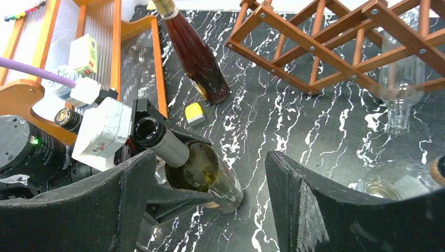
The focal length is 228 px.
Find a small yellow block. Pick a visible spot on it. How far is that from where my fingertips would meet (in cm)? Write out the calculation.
Where the fingertips would meet: at (211, 155), depth ≈ 14.9 cm
Small yellow block: at (195, 112), depth ≈ 57.2 cm
Ahead = object depth - fingertip depth = 57.2 - 14.9 = 42.3 cm
Right of the fingertips ≈ -6.1 cm
Down from the fingertips ≈ -5.6 cm
Total distance = √(ahead² + right² + down²) = √(42.3² + (-6.1)² + (-5.6)²) = 43.1 cm
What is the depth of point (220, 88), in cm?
55.1
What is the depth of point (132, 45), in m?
0.801
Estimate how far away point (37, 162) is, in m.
0.204
